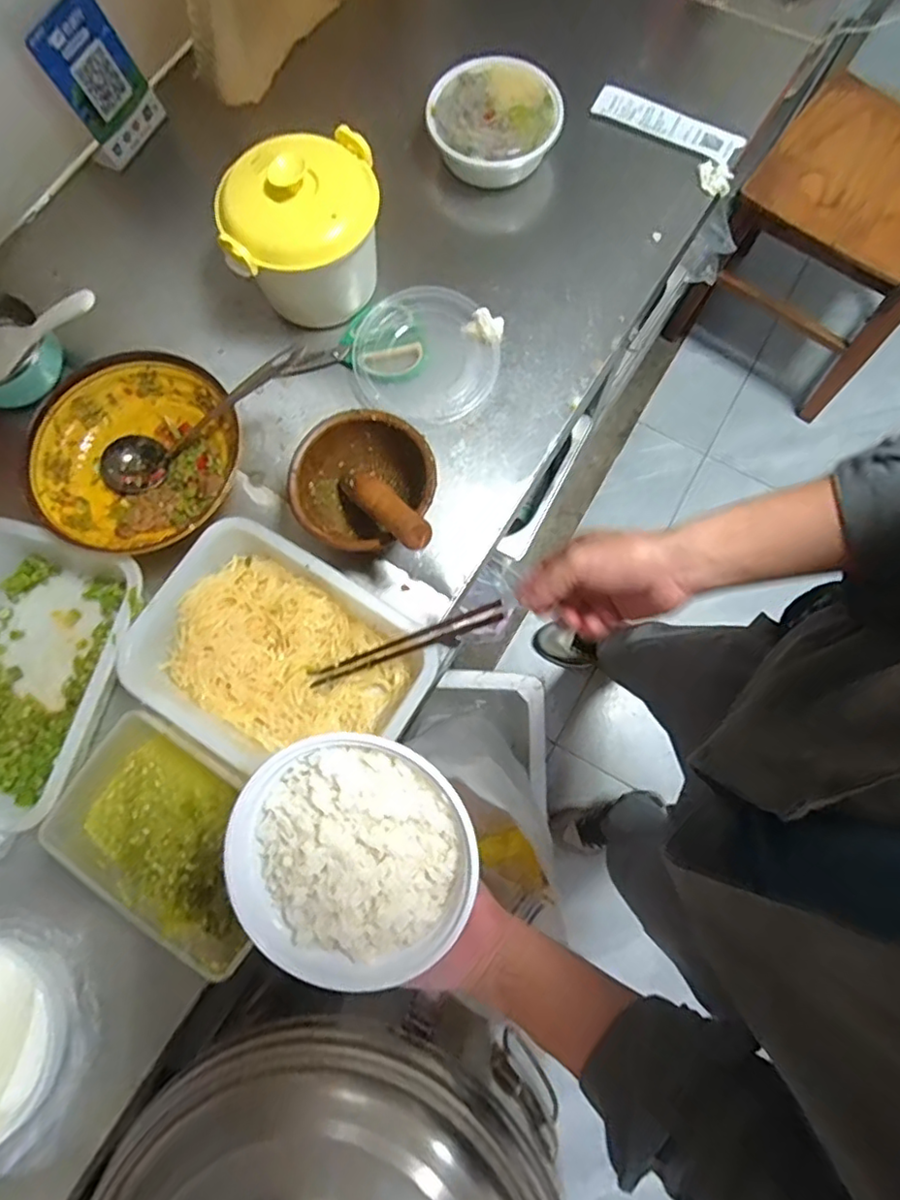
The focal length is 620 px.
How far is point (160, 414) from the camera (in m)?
0.633
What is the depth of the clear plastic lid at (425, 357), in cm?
74.7
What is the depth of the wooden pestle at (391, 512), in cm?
61.0
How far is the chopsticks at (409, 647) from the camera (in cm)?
61.9
